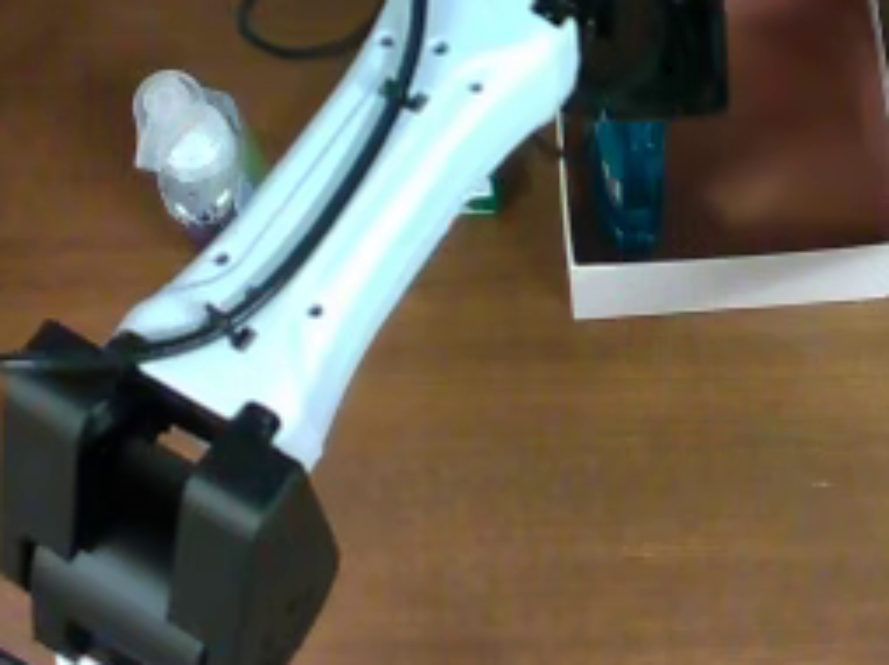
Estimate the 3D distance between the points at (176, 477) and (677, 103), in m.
0.299
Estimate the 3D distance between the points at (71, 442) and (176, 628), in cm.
6.9
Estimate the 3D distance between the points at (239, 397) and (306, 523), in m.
0.045
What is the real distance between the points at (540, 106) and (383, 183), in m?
0.076
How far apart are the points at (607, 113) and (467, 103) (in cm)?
22.2
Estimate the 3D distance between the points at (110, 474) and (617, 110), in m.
0.298
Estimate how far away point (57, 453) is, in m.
0.467
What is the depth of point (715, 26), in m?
0.749
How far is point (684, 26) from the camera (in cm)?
72.9
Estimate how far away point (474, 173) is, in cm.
53.8
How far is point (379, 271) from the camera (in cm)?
49.8
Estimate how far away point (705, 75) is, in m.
0.726
